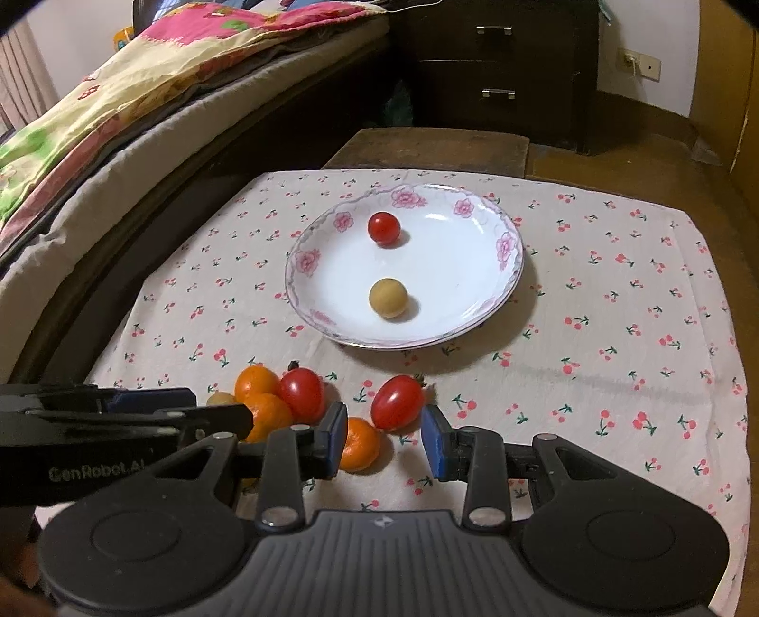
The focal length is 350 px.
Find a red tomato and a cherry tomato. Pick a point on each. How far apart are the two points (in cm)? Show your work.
Red tomato: at (399, 401), depth ≈ 20.5 cm
Cherry tomato: at (383, 226), depth ≈ 29.8 cm
Offset in the image plane ≈ 13.2 cm
Depth offset = 29.8 - 20.5 = 9.3 cm
Distance = sqrt(offset in the image plane^2 + depth offset^2) = sqrt(13.2^2 + 9.3^2) = 16.1 cm
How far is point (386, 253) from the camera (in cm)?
30.6
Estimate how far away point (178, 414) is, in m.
0.132
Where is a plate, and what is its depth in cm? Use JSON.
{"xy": [457, 251], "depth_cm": 29.0}
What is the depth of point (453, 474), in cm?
9.8
